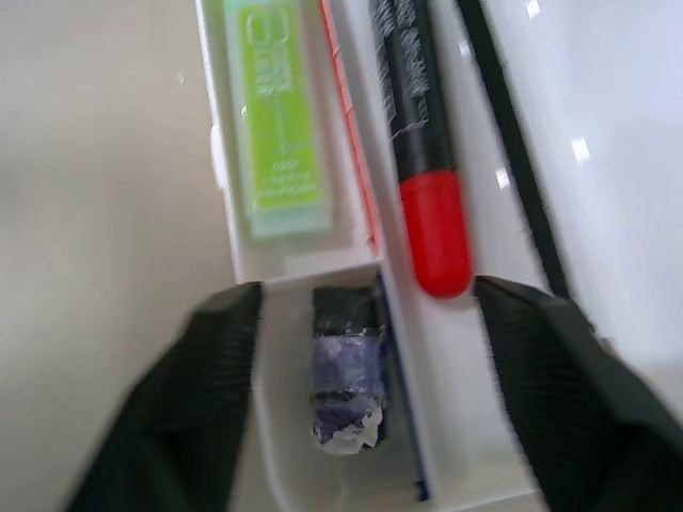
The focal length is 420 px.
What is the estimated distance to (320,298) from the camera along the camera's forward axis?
12.4 cm

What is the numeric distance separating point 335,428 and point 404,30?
125 millimetres

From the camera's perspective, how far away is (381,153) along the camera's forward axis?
0.470 ft

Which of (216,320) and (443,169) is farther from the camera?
(443,169)

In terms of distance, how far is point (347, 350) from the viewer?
11.7 centimetres

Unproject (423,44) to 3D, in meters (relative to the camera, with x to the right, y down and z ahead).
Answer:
(0.029, -0.068, 0.135)

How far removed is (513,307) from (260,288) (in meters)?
0.058

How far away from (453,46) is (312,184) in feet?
0.239

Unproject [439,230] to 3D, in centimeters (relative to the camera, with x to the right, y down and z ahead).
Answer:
(3.2, -0.7, 12.7)

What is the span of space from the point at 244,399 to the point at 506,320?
56mm

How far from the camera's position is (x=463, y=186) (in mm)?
140

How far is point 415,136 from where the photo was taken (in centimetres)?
13.2

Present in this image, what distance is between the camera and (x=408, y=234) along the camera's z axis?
134mm

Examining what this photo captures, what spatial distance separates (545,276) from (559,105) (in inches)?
2.28

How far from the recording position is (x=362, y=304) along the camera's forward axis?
12.2 cm

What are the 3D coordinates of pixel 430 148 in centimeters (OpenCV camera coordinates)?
(3.0, -3.3, 13.0)

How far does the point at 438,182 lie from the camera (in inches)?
5.06

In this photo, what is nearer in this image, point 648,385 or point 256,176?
point 648,385

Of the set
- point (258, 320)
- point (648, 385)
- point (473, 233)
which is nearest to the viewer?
point (648, 385)

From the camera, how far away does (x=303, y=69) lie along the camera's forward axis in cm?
12.9

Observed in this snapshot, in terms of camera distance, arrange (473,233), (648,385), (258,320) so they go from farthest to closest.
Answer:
(473,233) → (258,320) → (648,385)

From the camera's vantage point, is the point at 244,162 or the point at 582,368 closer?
the point at 582,368
